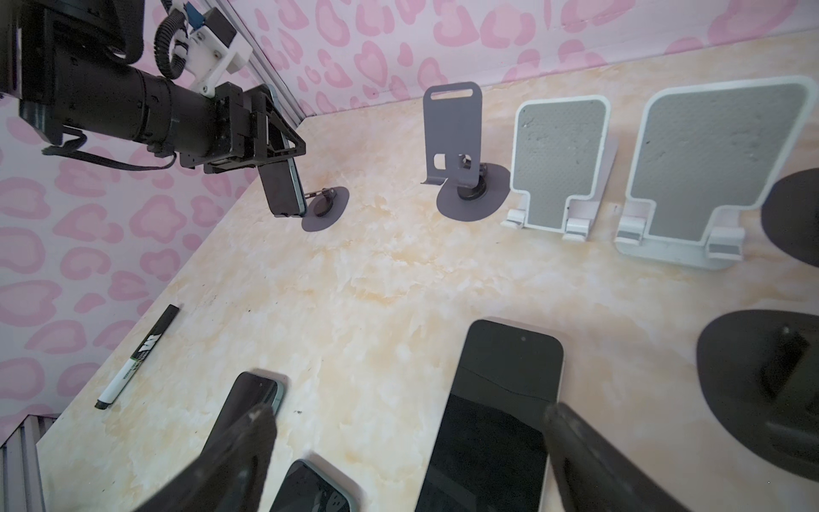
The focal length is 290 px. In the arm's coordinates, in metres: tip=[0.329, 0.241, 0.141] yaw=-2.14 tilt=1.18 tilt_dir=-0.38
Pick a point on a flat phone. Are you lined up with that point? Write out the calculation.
Flat phone: at (500, 399)
Spot straight below the gripper: (489, 462)
Error right in the picture ≈ 0.013 m
Error up in the picture ≈ 0.035 m
Picture right, in the arm's axes = (cos(yaw), sin(yaw)) = (cos(-2.14), sin(-2.14)) = (-0.539, -0.842)
Picture up, in the arm's axes = (-sin(yaw), cos(yaw)) = (0.842, -0.539)
Move = error right × picture right + error up × picture up = 0.013 × (-0.539, -0.842) + 0.035 × (0.842, -0.539) = (0.022, -0.030) m
Target = tip + move = (0.329, 0.241) + (0.022, -0.030) = (0.351, 0.211) m
Distance to move = √(0.022² + (-0.030)²) = 0.037 m
Lined up (within 0.02 m)? 0.037 ≥ 0.02, so no
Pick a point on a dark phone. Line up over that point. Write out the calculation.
Dark phone: at (283, 187)
Spot straight below the gripper: (489, 462)
Error right in the picture ≈ -0.207 m
Error up in the picture ≈ 0.281 m
Picture right, in the arm's axes = (cos(yaw), sin(yaw)) = (cos(-2.14), sin(-2.14)) = (-0.539, -0.842)
Picture up, in the arm's axes = (-sin(yaw), cos(yaw)) = (0.842, -0.539)
Move = error right × picture right + error up × picture up = -0.207 × (-0.539, -0.842) + 0.281 × (0.842, -0.539) = (0.348, 0.023) m
Target = tip + move = (0.329, 0.241) + (0.348, 0.023) = (0.677, 0.264) m
Distance to move = √(0.348² + 0.023²) = 0.349 m
Lined up to begin with (within 0.02 m)? 0.349 ≥ 0.02, so no
